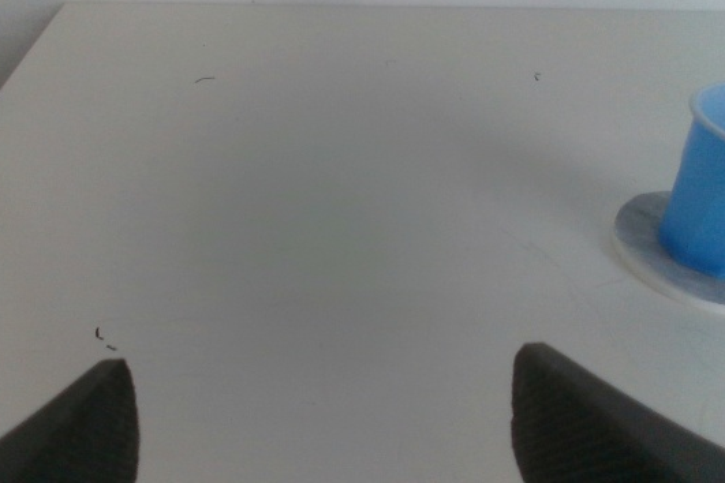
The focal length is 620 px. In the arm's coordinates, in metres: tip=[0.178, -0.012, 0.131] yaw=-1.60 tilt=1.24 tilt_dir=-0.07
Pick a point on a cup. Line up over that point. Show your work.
Cup: pixel (714, 183)
Where the gripper would land: below the picture
Offset right in the picture ~ 0.185 m
Offset up in the picture ~ 0.155 m
Picture right, in the arm's axes = (cos(yaw), sin(yaw)) = (cos(-1.60), sin(-1.60)) = (-0.029, -1.000)
Picture up, in the arm's axes = (-sin(yaw), cos(yaw)) = (1.000, -0.029)
Move = offset right * picture right + offset up * picture up = 0.185 * (-0.029, -1.000) + 0.155 * (1.000, -0.029) = (0.150, -0.189) m
Target = tip + move = (0.178, -0.012) + (0.150, -0.189) = (0.328, -0.201) m
Length of the move = sqrt(0.150**2 + (-0.189)**2) = 0.241 m
Lined up already (within 0.02 m)? 0.241 >= 0.02, so no
